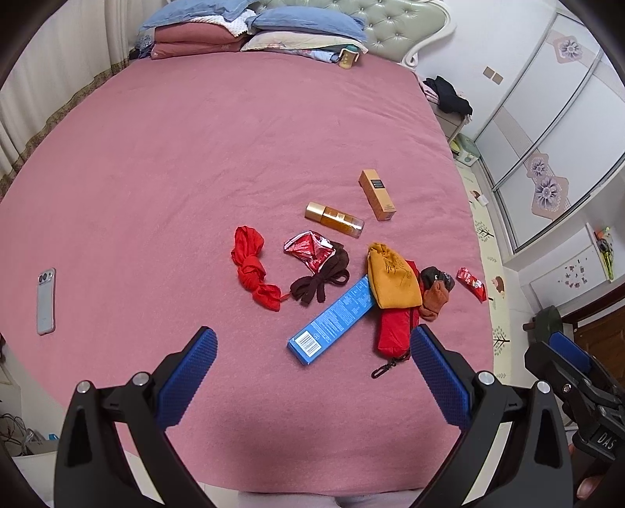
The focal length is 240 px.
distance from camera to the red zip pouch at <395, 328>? Approx. 36.4 centimeters.
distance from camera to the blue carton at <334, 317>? Approx. 34.4 centimeters.
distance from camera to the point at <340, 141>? Approx. 60.2 centimeters.
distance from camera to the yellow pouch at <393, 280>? Approx. 37.0 centimeters.
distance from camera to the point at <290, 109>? Approx. 64.1 centimeters.
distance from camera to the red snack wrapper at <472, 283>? Approx. 46.3 centimeters.
